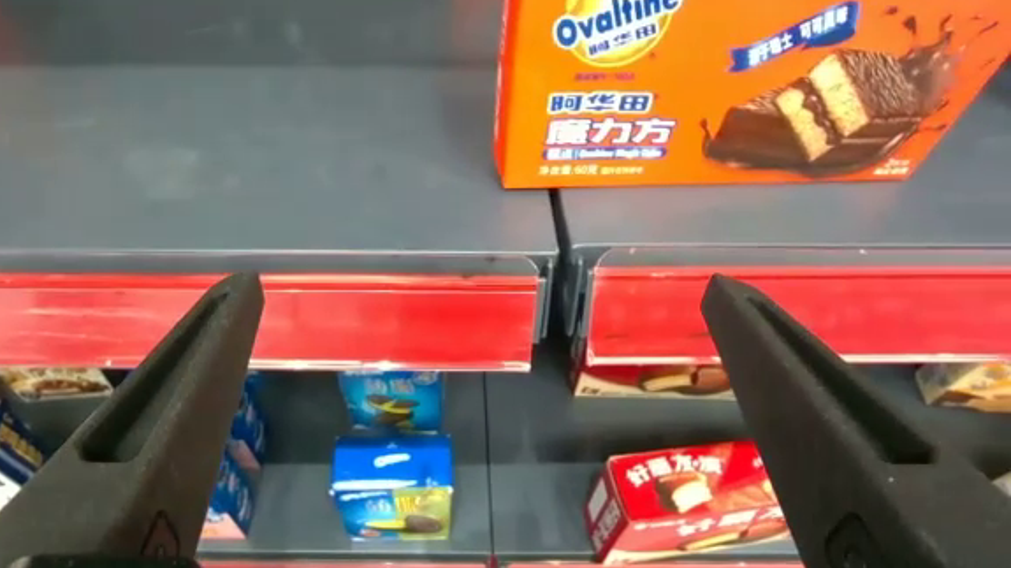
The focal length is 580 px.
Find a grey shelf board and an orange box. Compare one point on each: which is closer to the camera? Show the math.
Grey shelf board: pixel (938, 211), depth ≈ 22.6 cm
Orange box: pixel (672, 87), depth ≈ 20.4 cm
Comparison: 20.4 < 22.6
Answer: orange box
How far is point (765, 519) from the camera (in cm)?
48.7
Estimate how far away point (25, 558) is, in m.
0.06
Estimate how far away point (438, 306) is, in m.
0.22
